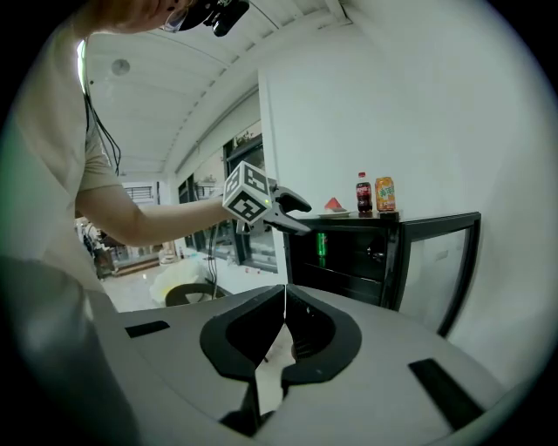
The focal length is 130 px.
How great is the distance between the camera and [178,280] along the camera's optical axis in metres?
1.53

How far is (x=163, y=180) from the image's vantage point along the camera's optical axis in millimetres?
3008

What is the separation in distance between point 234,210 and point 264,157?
0.84 metres

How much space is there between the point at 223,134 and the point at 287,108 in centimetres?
121.8

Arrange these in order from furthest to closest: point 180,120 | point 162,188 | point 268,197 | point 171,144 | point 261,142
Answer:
point 162,188 → point 171,144 → point 180,120 → point 261,142 → point 268,197

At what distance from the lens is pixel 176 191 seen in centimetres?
286.9

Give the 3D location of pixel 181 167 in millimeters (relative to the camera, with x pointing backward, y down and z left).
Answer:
(-2528, -1271, 2412)

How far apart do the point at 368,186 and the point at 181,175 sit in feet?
11.78

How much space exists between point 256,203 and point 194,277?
1.87 meters

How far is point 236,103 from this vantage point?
1.29 meters

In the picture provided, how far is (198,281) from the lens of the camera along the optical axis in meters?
1.45

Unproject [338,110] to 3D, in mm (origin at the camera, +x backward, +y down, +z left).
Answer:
(-543, -587, -288)

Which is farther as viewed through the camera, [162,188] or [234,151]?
[162,188]

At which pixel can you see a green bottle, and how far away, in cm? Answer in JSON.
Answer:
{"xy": [320, 244], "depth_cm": 52.8}

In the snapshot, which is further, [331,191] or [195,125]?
[195,125]

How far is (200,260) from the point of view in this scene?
1917 mm

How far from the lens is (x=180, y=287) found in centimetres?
70.2

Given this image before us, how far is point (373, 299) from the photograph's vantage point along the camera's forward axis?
47.9cm
